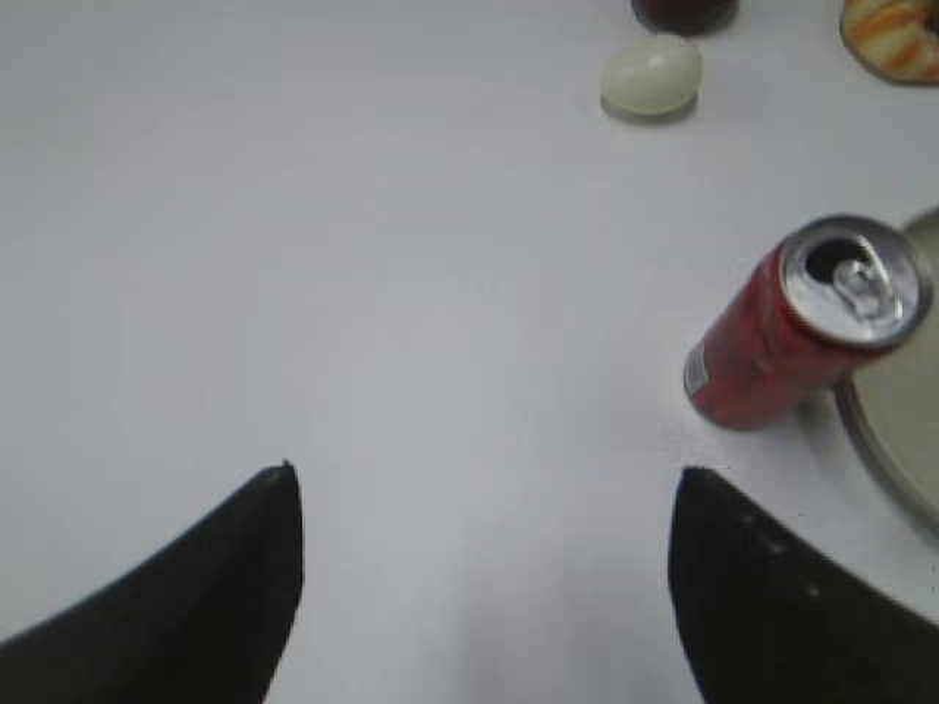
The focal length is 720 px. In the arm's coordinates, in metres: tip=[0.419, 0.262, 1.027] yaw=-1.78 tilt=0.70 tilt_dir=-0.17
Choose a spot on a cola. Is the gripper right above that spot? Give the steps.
Cola: at (771, 342)
Going straight down, the gripper lands at: (488, 559)
Error right in the image ≈ 0.106 m
Error up in the image ≈ 0.076 m
Image right, in the arm's axes = (cos(yaw), sin(yaw)) = (cos(-1.78), sin(-1.78)) = (-0.208, -0.978)
Image up, in the arm's axes = (-sin(yaw), cos(yaw)) = (0.978, -0.208)
Move = error right × image right + error up × image up = 0.106 × (-0.208, -0.978) + 0.076 × (0.978, -0.208) = (0.052, -0.119) m
Goal = tip + move = (0.419, 0.262) + (0.052, -0.119) = (0.471, 0.143) m
Distance to move = √(0.052² + (-0.119)²) = 0.130 m
Lined up (within 0.02 m)? 0.130 ≥ 0.02, so no
